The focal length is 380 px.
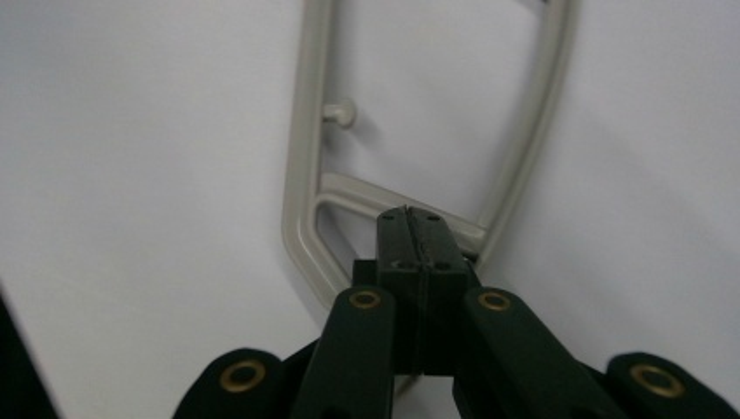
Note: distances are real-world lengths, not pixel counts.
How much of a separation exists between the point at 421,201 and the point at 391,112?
35 mm

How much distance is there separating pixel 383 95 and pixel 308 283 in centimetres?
7.3

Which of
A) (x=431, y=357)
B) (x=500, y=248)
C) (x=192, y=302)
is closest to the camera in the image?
(x=431, y=357)

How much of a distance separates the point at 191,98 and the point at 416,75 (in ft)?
0.270

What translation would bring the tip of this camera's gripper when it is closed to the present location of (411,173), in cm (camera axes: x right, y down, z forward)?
(0.5, -1.9, 1.6)

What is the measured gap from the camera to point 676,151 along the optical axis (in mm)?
127

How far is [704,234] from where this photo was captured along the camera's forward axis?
119 mm

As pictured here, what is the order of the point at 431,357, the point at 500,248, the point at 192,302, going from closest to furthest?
the point at 431,357 < the point at 500,248 < the point at 192,302

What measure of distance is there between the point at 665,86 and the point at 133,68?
0.637 feet

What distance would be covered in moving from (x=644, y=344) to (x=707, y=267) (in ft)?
0.106

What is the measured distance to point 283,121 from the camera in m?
0.125

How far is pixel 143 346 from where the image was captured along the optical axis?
0.119m

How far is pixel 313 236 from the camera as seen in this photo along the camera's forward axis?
3.99 inches

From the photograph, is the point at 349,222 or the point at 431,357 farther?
the point at 349,222

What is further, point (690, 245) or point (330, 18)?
point (330, 18)

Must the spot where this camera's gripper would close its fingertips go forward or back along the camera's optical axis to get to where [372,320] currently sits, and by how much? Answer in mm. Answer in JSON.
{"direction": "back", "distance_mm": 50}

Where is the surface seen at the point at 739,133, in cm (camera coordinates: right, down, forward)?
(12.5, -2.6, 12.8)

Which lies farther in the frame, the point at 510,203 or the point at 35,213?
the point at 35,213

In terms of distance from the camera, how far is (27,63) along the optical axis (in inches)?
5.68

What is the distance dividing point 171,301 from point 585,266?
13.2 centimetres

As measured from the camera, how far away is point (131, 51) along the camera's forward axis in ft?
0.472

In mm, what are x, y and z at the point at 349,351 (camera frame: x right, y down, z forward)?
(-3, 21, 55)

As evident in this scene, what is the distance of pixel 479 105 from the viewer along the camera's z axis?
5.25 inches

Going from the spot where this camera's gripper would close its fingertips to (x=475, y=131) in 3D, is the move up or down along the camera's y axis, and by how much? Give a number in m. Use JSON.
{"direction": "up", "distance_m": 0.033}

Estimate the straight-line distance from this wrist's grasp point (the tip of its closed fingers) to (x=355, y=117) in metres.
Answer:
0.043

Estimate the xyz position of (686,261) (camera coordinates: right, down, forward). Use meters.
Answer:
(0.098, 0.016, 0.117)

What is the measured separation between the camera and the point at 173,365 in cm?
11.7
